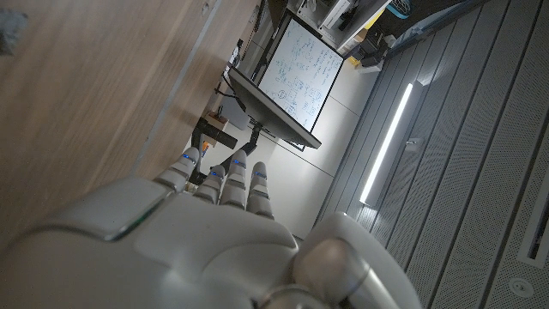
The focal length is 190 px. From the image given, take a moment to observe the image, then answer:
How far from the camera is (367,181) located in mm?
1852

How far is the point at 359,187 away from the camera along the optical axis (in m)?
2.093

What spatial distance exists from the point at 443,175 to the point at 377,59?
5.014 ft

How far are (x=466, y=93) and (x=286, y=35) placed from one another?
170.1cm

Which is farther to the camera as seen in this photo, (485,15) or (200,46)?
(485,15)

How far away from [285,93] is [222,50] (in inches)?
70.40

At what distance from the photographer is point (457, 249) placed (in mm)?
1144

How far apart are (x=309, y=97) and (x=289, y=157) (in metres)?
0.718

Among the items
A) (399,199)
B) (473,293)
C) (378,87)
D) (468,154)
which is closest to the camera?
(473,293)

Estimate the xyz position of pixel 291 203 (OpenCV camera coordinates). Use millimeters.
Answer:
(267, 541, 2484)

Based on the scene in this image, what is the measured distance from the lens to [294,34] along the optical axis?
214.5 centimetres

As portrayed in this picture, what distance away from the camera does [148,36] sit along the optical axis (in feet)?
0.586

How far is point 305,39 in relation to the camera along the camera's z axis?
7.147 feet

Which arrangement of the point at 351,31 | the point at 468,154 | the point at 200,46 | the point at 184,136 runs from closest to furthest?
the point at 200,46 → the point at 184,136 → the point at 468,154 → the point at 351,31

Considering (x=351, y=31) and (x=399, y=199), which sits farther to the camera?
(x=351, y=31)

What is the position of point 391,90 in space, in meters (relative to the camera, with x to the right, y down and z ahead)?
(1.476, -0.774, 2.323)

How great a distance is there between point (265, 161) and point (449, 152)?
1660 millimetres

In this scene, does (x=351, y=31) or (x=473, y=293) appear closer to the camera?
(x=473, y=293)

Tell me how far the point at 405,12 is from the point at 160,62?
2.481 m

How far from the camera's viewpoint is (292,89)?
2.162 m

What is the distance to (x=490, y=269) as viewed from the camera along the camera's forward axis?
3.258ft

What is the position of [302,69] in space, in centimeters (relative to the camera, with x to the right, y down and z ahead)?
(36.3, -94.6, 218.3)

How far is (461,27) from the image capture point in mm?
1794
